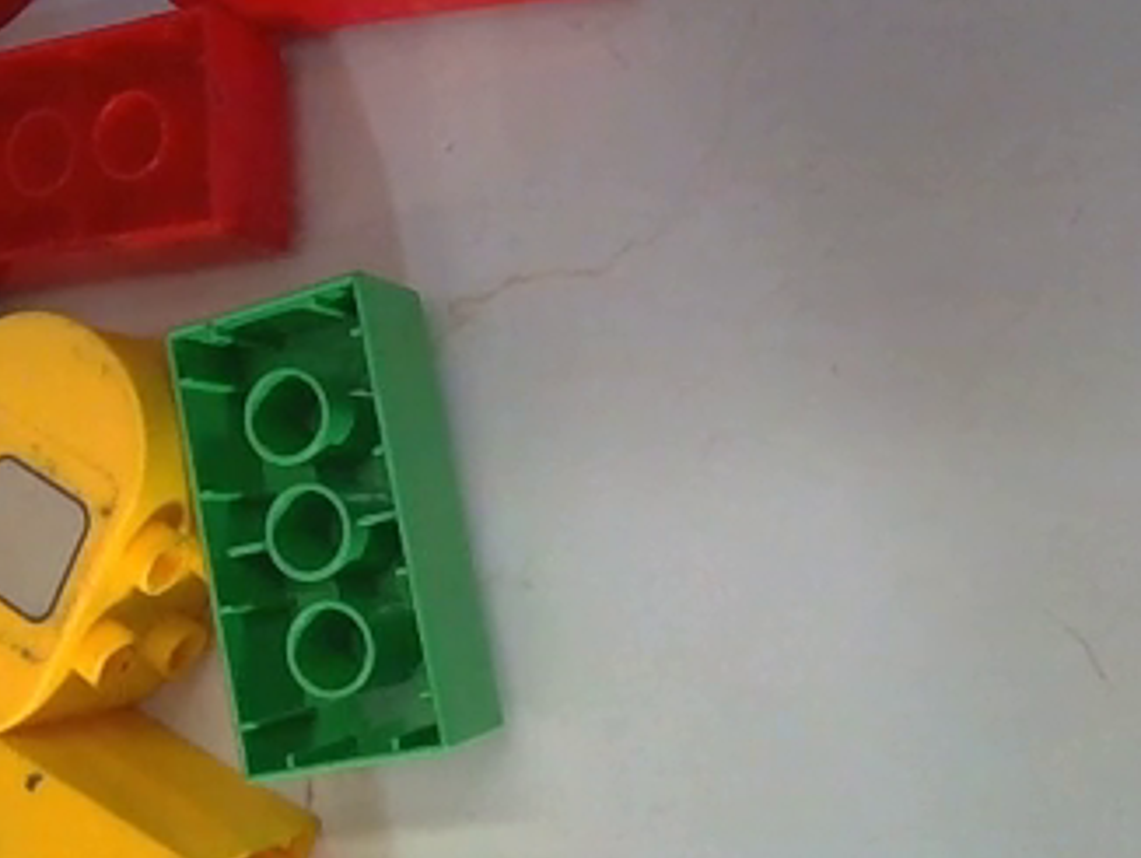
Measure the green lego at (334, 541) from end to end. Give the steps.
Physical span ≈ 6.4 cm
Endpoints: (288, 298), (376, 759)
Span in the image = √((376 - 288)² + (759 - 298)²) = 469 px
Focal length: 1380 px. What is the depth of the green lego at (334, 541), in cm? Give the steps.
Distance from the camera = focal length × physical span / span in the image = 1380 × 6.4 / 469 = 18.8 cm
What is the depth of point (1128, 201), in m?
0.168
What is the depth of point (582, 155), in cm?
19.4
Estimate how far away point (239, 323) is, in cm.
18.9
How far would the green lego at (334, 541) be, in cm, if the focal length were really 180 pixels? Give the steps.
Distance from the camera = focal length × physical span / span in the image = 180 × 6.4 / 469 = 2.5 cm
